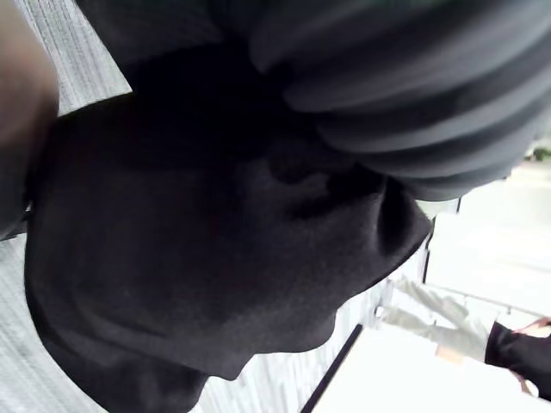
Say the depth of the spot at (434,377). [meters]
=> 1.539 m.
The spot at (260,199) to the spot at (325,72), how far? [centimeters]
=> 3.7 cm.
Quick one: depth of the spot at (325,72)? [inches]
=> 2.6 in.
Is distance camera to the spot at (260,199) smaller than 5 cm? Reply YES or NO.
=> NO.
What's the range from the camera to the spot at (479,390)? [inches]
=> 56.0 in.
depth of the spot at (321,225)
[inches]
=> 2.8 in.
